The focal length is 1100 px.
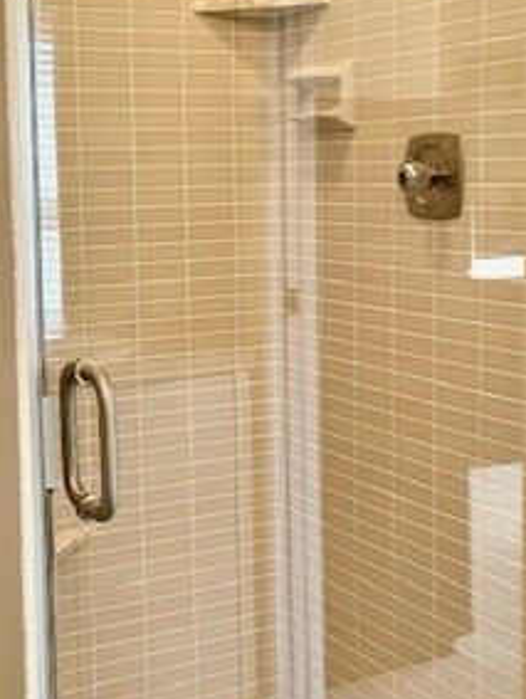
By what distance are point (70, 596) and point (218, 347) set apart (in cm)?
67

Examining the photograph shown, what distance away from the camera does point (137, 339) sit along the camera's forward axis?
219 cm

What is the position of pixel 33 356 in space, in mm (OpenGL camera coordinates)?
(-261, -8, -1234)

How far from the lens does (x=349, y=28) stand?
217 cm

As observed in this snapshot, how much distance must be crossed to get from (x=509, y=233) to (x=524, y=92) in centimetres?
23

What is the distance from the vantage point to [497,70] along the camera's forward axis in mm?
1882

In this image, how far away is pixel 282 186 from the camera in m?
2.34

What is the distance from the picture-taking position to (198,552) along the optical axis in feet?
7.71

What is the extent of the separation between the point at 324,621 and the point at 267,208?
88cm

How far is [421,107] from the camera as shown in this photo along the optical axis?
2.05 metres

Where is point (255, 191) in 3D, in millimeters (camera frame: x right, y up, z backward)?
(-17, 335, -2317)

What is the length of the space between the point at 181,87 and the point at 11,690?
4.33ft

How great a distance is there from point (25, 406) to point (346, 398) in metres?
1.16

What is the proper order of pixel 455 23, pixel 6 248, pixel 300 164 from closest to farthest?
pixel 6 248 → pixel 455 23 → pixel 300 164

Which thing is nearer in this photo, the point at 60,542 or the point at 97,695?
the point at 60,542

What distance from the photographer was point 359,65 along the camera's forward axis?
7.10 feet

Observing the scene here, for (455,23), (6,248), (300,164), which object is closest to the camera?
(6,248)

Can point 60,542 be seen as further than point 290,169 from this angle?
No

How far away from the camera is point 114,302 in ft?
6.95

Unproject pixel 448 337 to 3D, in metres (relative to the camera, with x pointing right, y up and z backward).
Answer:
(0.33, 0.02, -2.03)

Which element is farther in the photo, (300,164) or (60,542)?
(300,164)

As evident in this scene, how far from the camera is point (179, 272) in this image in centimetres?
225

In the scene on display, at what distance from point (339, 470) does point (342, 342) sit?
0.27 meters
